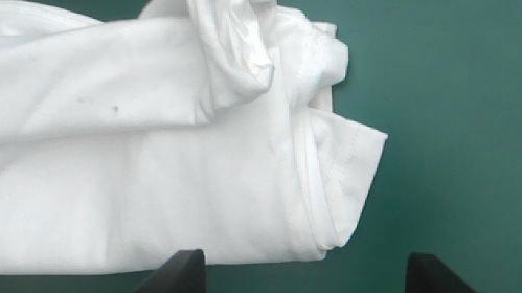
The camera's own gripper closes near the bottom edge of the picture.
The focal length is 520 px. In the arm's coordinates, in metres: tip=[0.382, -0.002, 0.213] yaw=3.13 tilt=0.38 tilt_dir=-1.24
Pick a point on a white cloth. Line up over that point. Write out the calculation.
White cloth: pixel (129, 142)
Spot straight below the gripper: (333, 225)
Offset right in the image ~ -0.099 m
Offset up in the image ~ 0.035 m
Image right, in the arm's axes = (cos(yaw), sin(yaw)) = (cos(3.13), sin(3.13)) = (-1.000, 0.012)
Image up, in the arm's axes = (-sin(yaw), cos(yaw)) = (-0.012, -1.000)
Move = offset right * image right + offset up * image up = -0.099 * (-1.000, 0.012) + 0.035 * (-0.012, -1.000) = (0.099, -0.036) m
Goal = tip + move = (0.382, -0.002) + (0.099, -0.036) = (0.481, -0.038) m
Length of the move = sqrt(0.099**2 + (-0.036)**2) = 0.105 m
Lined up before the move (within 0.02 m)? 0.105 >= 0.02, so no
